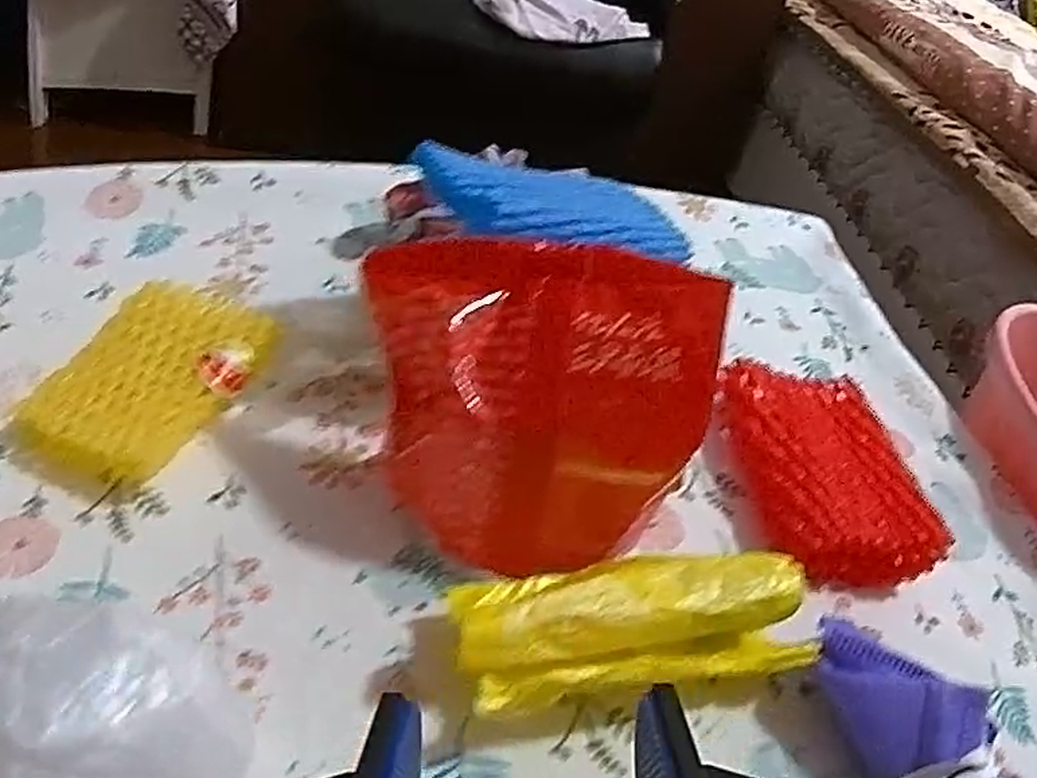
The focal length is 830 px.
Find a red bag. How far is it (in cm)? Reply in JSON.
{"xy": [549, 376], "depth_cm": 19.6}
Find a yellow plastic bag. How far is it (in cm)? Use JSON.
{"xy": [646, 600], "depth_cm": 19.8}
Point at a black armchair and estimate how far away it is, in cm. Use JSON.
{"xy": [362, 47], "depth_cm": 116.7}
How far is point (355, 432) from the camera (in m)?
0.248
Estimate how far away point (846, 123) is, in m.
1.029
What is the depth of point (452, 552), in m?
0.224
